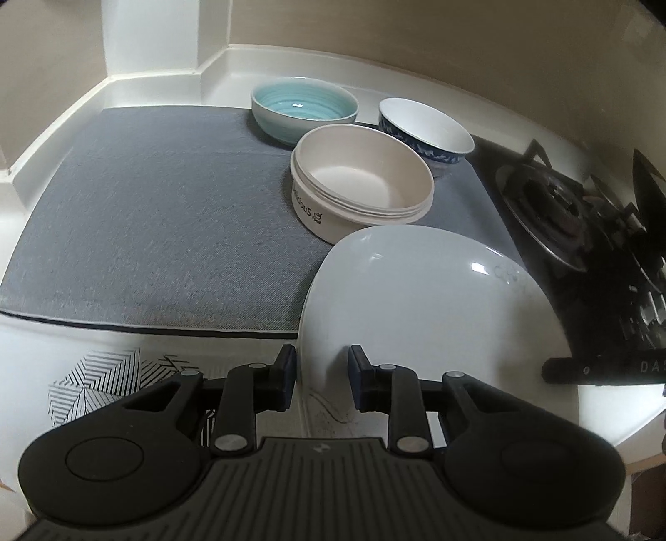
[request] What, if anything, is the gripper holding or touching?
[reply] The gripper appears to have the edge of a white plate between its jaws.
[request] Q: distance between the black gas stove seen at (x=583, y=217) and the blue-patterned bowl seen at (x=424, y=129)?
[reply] About 261 mm.
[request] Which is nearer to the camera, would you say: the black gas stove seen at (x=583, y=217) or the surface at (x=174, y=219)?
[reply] The surface at (x=174, y=219).
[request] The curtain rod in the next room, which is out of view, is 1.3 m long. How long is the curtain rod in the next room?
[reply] The curtain rod in the next room is 1.3 m long.
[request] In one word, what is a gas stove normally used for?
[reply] Cooking
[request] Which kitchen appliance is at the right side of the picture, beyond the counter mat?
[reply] A black gas stove
